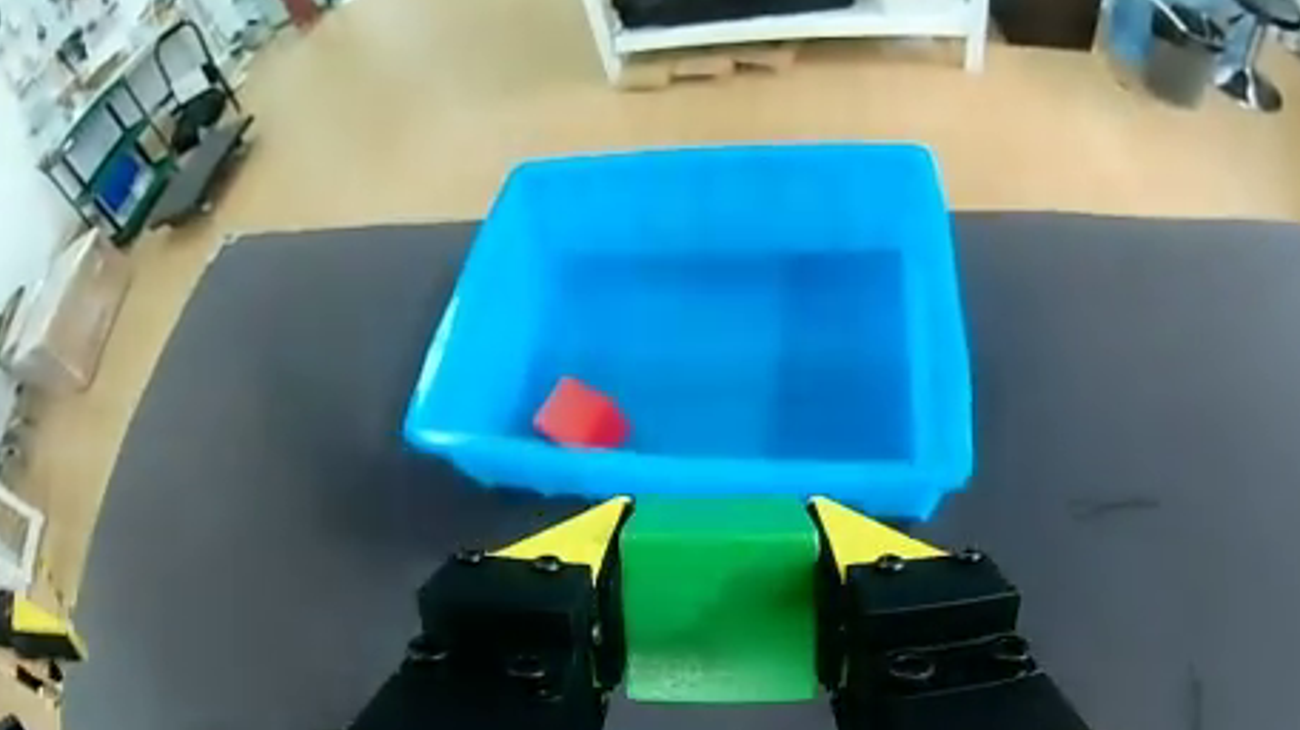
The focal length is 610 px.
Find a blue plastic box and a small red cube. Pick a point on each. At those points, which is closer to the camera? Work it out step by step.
Blue plastic box: pixel (685, 466), depth ≈ 20.2 cm
Small red cube: pixel (577, 414), depth ≈ 26.5 cm
Depths: 20.2 < 26.5
Answer: blue plastic box
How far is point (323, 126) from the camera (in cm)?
205.2
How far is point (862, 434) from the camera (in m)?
0.27
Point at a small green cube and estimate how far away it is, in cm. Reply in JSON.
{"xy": [714, 614], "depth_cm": 9.1}
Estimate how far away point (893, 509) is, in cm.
23.0
